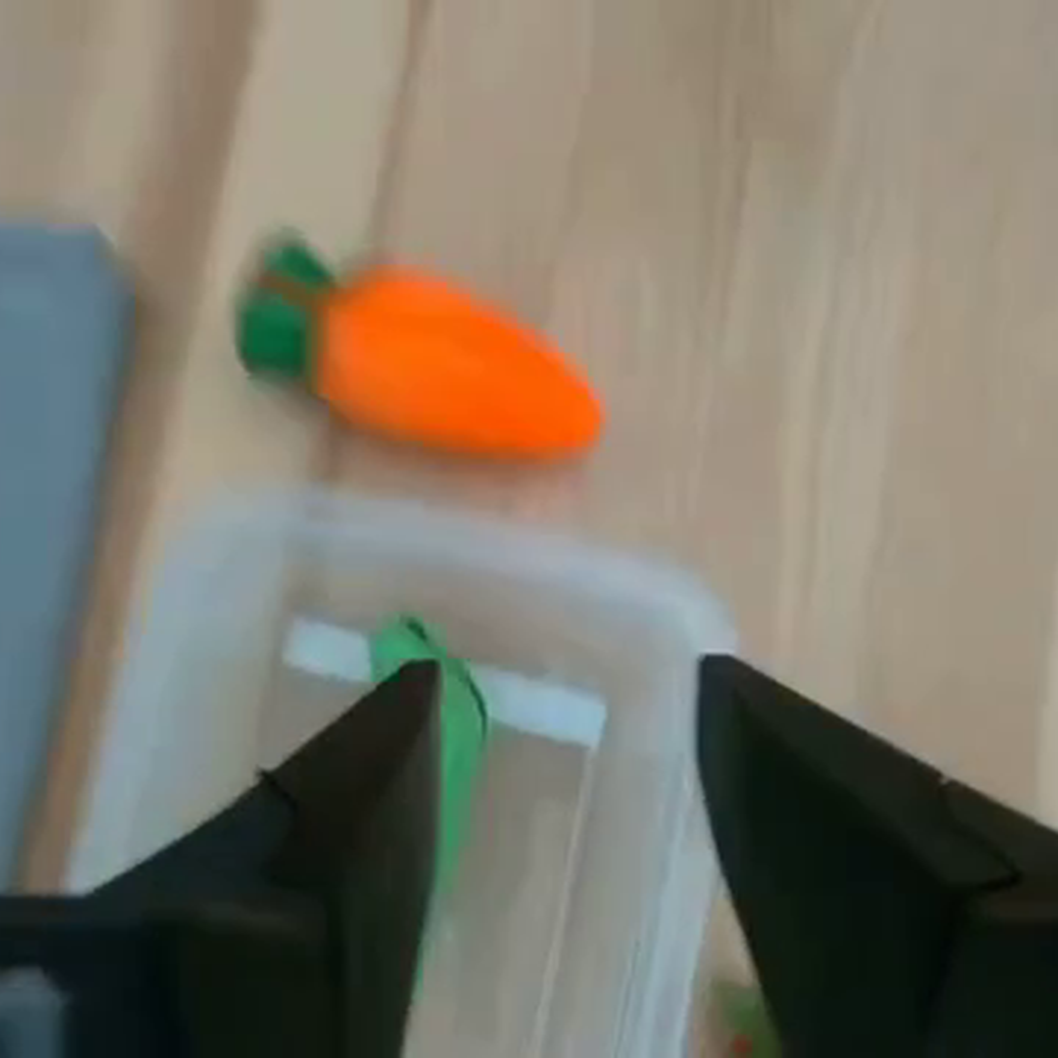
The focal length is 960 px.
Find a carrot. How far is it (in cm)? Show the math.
Pixel: (433, 371)
Edges: (246, 302), (600, 420)
Size in pixels = √((600 - 246)² + (420 - 302)²) = 373 px
Physical size ≈ 9.0 cm
Depth = focal length · physical size / size in pixels = 960 · 9.0 / 373 = 23.2 cm
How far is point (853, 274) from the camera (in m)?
0.255
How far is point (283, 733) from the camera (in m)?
0.246
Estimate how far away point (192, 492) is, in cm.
25.5
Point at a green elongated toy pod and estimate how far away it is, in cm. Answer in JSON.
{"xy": [407, 630], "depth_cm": 23.1}
